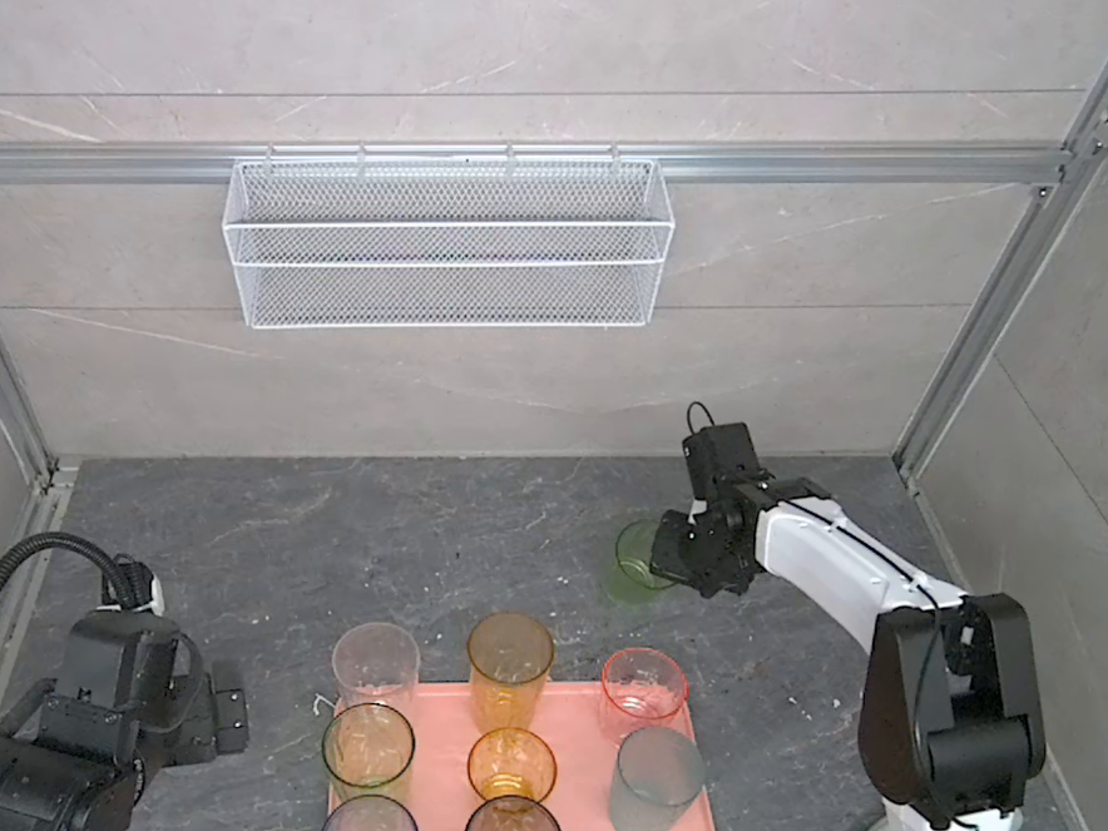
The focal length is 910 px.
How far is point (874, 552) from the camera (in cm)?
66.2
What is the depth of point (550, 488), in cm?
121.2
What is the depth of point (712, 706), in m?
1.00
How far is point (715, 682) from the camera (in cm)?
101.6
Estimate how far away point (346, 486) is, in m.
1.22
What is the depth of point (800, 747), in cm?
96.9
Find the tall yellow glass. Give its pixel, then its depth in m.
(518, 653), 0.874 m
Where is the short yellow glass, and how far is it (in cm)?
(505, 760), 91.0 cm
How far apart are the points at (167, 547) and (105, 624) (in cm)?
64.0
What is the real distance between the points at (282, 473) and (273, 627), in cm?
25.1
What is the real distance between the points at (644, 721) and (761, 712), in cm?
18.0
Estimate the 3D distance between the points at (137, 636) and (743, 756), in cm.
67.7
